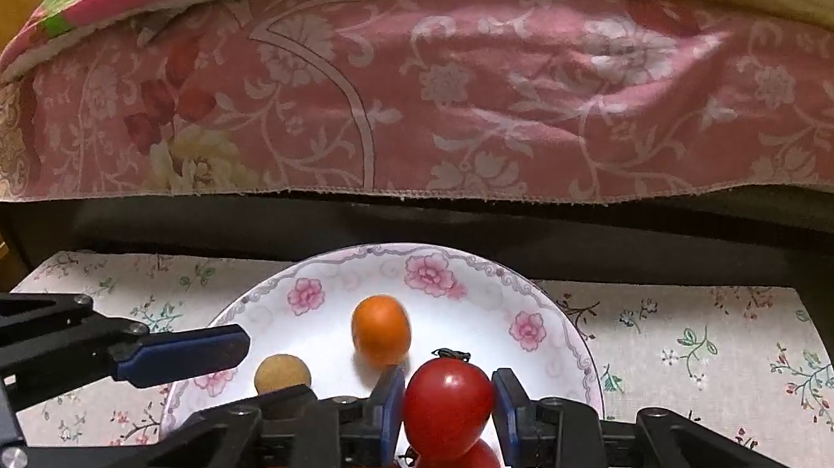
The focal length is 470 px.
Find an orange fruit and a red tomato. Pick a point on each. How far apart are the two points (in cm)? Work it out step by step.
Orange fruit: pixel (379, 325), depth ~ 19.6 cm
Red tomato: pixel (449, 396), depth ~ 12.5 cm
Difference across the image ~ 3.1 cm
Depth difference = 19.6 - 12.5 = 7.1 cm
Total distance = sqrt(difference across the image**2 + depth difference**2) = sqrt(3.1**2 + 7.1**2) = 7.7 cm
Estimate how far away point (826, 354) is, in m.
0.188
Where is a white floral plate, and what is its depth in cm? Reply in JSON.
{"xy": [463, 302], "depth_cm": 21.9}
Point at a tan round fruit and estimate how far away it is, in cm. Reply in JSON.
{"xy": [281, 370], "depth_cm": 18.5}
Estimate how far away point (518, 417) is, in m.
0.105
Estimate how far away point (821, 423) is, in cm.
16.2
